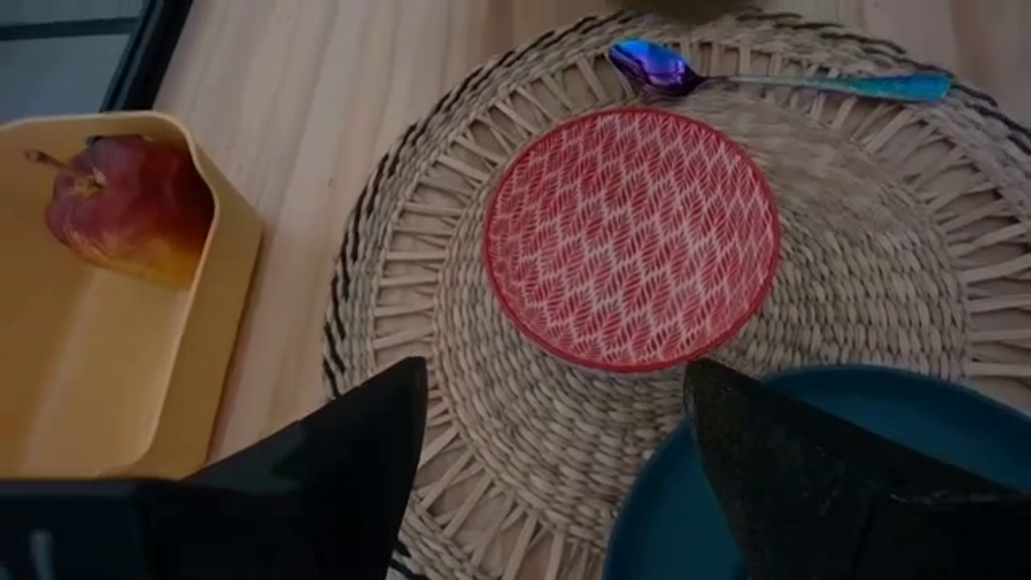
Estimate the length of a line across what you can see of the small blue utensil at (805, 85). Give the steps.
Physical span ≈ 17.0 cm
Edges: (612, 64), (937, 100)
Span in pixels = √((937 − 612)² + (100 − 64)²) = 327 px
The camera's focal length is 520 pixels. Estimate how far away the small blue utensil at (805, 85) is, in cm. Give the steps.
Distance from the camera = focal length × physical span / span in pixels = 520 × 17.0 / 327 = 27.0 cm
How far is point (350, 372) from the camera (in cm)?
27.7
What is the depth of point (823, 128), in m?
0.277
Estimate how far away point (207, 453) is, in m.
0.277
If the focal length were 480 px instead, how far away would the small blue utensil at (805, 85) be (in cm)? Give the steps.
Distance from the camera = focal length × physical span / span in pixels = 480 × 17.0 / 327 = 25.0 cm
